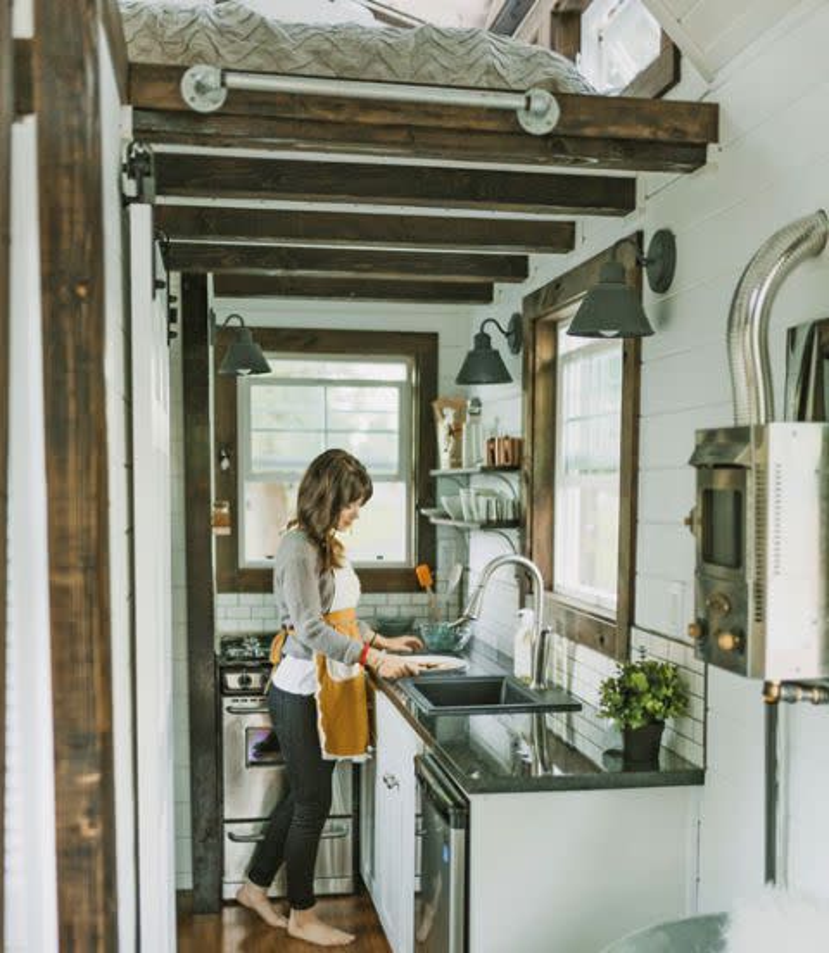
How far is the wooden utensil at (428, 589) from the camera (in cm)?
527.0
